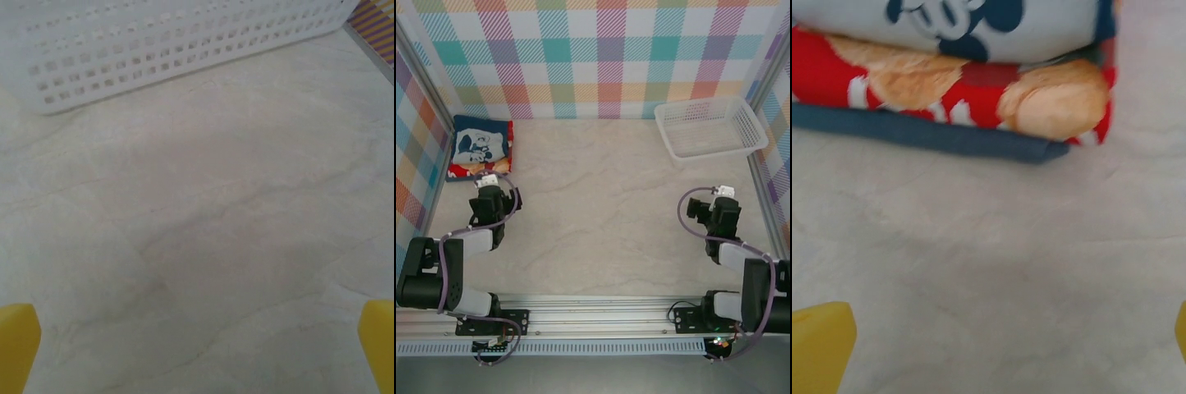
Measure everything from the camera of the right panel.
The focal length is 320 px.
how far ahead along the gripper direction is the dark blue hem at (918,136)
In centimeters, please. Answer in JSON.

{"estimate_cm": 12.5}

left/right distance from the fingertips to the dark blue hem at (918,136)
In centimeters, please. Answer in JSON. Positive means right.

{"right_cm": -5.7}

